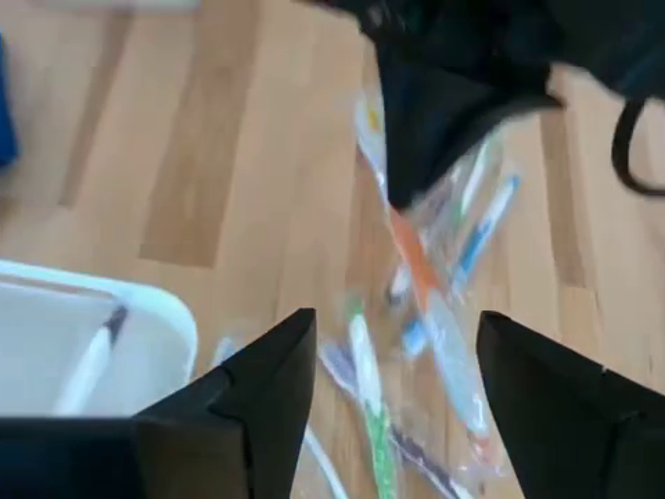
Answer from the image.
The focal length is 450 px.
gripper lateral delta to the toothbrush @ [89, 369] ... left 13.9 cm
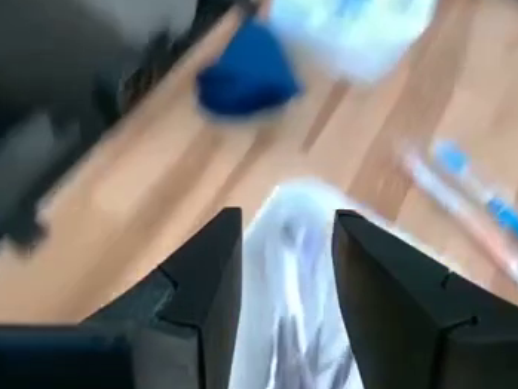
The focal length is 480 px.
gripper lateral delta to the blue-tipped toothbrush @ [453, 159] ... right 18.1 cm
